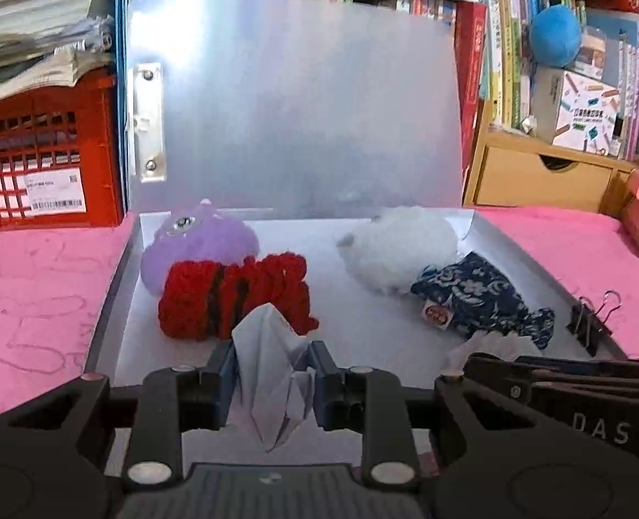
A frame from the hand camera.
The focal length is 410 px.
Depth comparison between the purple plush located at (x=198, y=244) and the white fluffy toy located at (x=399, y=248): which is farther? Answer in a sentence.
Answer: Of the pair the purple plush located at (x=198, y=244) and the white fluffy toy located at (x=399, y=248), the one farther out is the white fluffy toy.
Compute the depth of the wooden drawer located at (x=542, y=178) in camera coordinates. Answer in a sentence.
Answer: The camera sees the wooden drawer located at (x=542, y=178) at a depth of 18 in.
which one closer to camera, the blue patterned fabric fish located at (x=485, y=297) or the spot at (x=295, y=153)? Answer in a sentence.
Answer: Measured from the camera, the closer of the blue patterned fabric fish located at (x=485, y=297) and the spot at (x=295, y=153) is the blue patterned fabric fish located at (x=485, y=297).
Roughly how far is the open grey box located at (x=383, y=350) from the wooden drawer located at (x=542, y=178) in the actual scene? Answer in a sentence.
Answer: A straight line from the open grey box located at (x=383, y=350) to the wooden drawer located at (x=542, y=178) would be 14 in long.
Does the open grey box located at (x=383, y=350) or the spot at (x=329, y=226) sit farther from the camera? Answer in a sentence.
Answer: Of the open grey box located at (x=383, y=350) and the spot at (x=329, y=226), the more remote from the camera is the spot at (x=329, y=226).
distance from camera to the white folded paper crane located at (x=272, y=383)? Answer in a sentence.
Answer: From where the picture was taken, the white folded paper crane located at (x=272, y=383) is about 5 in away.
